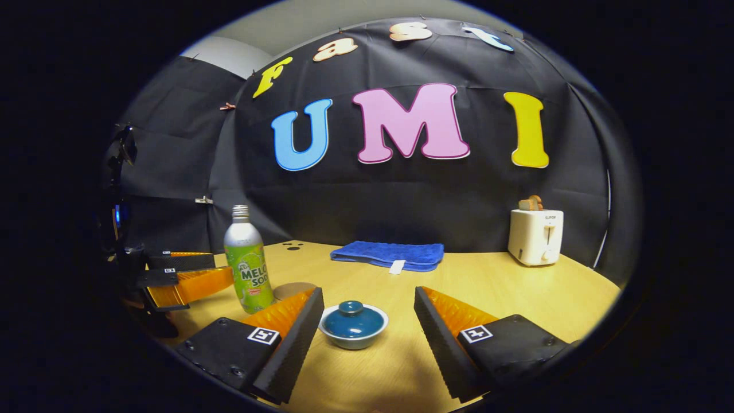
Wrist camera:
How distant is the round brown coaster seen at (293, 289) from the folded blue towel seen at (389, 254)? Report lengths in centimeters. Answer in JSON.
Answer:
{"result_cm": 33.6}
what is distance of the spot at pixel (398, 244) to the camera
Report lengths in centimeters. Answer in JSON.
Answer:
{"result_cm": 67.7}
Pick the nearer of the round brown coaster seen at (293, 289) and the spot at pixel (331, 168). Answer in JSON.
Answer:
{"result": "round brown coaster seen at (293, 289)"}
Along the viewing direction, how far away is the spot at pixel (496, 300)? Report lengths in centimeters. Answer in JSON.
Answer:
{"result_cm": 23.8}
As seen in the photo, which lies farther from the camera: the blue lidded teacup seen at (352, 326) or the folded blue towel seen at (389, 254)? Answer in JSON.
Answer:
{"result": "folded blue towel"}
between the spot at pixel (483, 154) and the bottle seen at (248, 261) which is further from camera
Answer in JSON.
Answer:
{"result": "spot at pixel (483, 154)"}
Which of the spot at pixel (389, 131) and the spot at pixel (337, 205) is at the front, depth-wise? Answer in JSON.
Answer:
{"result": "spot at pixel (389, 131)"}
